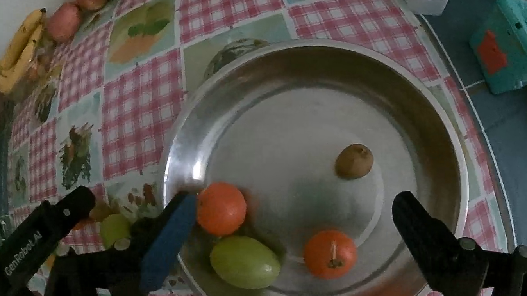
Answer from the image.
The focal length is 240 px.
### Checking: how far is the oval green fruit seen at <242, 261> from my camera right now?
About 13.9cm from the camera.

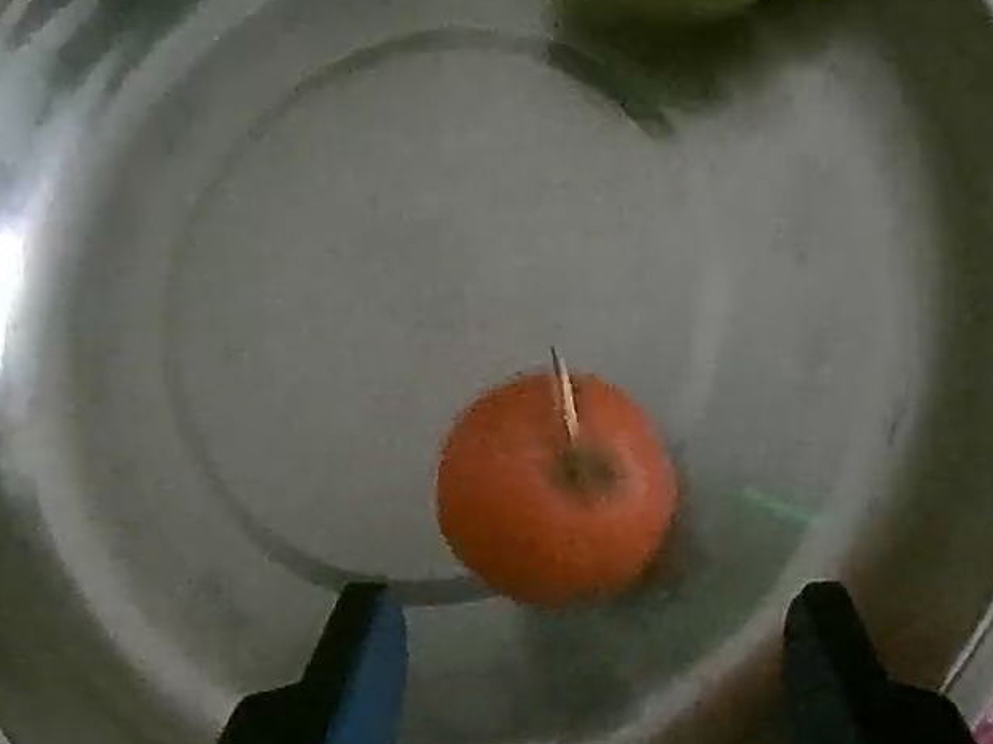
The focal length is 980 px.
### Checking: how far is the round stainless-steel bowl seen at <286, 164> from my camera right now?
About 19.4cm from the camera.

